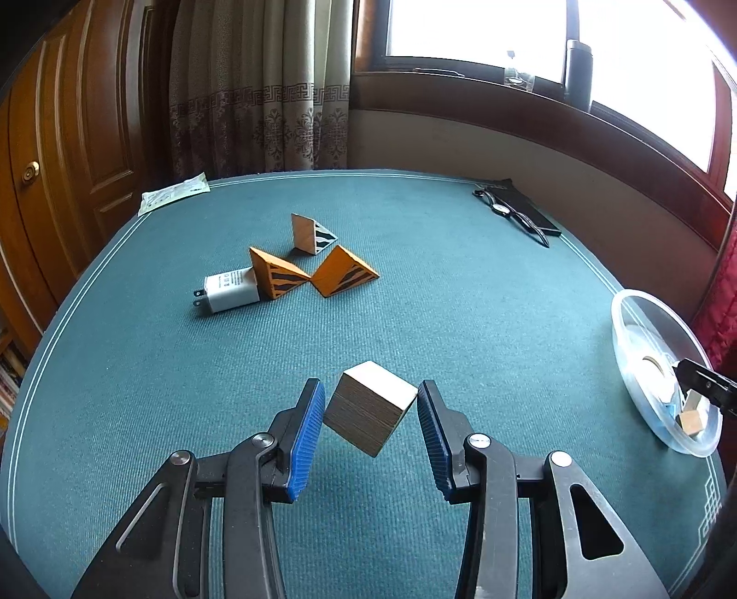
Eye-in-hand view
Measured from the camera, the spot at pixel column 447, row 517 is 0.12 meters away.
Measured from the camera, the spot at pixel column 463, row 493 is 0.06 meters away.
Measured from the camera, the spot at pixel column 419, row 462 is 0.14 meters away.
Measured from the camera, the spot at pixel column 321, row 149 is 0.68 meters away.
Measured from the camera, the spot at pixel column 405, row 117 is 0.58 meters away.
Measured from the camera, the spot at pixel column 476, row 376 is 0.19 meters away.
